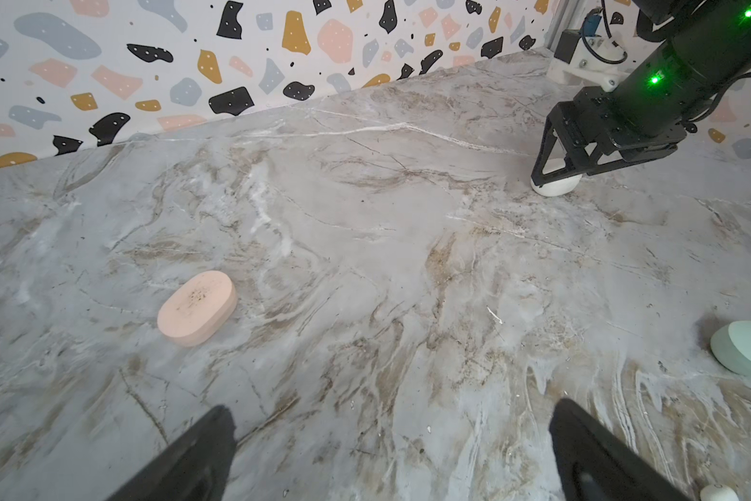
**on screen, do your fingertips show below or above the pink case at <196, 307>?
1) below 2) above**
1)

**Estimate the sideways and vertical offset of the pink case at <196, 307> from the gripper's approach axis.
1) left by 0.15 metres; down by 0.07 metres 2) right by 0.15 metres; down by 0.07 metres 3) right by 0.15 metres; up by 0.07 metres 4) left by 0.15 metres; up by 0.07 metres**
1)

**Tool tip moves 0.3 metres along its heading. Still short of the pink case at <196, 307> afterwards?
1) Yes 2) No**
2)

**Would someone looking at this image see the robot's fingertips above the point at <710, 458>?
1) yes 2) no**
1)

